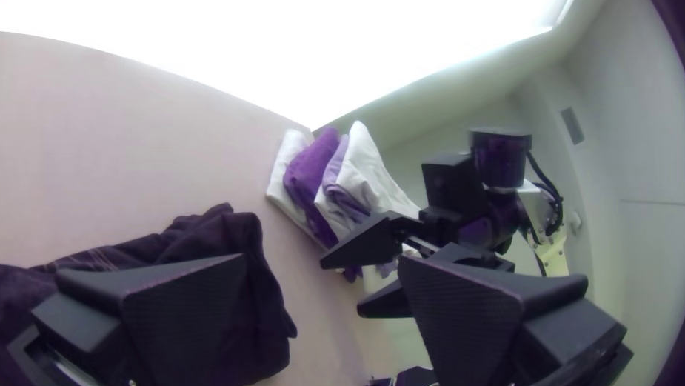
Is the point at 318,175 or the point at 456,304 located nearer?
the point at 456,304

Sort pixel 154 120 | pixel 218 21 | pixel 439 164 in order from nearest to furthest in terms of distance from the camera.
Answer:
1. pixel 439 164
2. pixel 154 120
3. pixel 218 21

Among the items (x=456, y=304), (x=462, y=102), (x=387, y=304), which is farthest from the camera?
(x=462, y=102)

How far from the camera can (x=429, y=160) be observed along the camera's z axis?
8.76 inches

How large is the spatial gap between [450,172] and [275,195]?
29.5cm

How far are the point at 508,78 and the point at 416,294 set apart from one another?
1.703 meters

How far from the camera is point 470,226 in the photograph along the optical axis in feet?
0.683

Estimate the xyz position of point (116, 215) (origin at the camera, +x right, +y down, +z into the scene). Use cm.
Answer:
(-21.0, 2.0, 16.9)

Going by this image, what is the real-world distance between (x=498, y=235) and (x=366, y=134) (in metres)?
0.332

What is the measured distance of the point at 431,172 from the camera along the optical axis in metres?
0.221

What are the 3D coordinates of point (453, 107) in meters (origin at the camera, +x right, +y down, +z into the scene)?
(0.706, -0.537, 1.439)

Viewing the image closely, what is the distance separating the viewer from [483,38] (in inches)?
30.46

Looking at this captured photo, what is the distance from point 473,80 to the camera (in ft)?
3.739

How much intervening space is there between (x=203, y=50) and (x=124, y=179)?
34.7 cm

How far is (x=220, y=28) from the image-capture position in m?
0.385

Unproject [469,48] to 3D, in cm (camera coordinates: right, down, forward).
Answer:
(53.3, -58.7, 83.1)

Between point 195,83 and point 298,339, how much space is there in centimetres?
43.9

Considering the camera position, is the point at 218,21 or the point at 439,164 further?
the point at 218,21

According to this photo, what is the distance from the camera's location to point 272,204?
1.389 ft

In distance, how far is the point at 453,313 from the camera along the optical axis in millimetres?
68

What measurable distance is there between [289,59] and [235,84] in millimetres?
185

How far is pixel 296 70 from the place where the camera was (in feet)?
2.114

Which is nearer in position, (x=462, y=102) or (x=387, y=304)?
(x=387, y=304)
